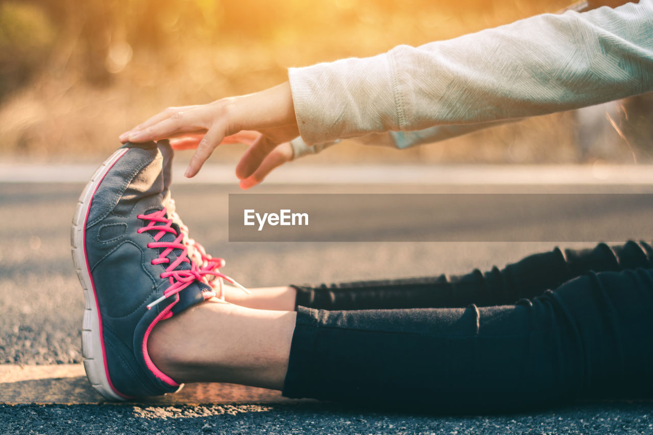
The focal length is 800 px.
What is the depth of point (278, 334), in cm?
74.1
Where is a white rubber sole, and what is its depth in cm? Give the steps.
Position in the image: (86, 281)
Endpoints: (96, 170), (100, 393)
Apparent size = sqrt((100 - 96)^2 + (393 - 170)^2) = 223 px
True size ≈ 21.5 cm
Distance from the camera = focal length * true size / apparent size = 800 * 21.5 / 223 = 77.1 cm
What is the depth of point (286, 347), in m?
0.73
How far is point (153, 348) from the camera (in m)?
0.76
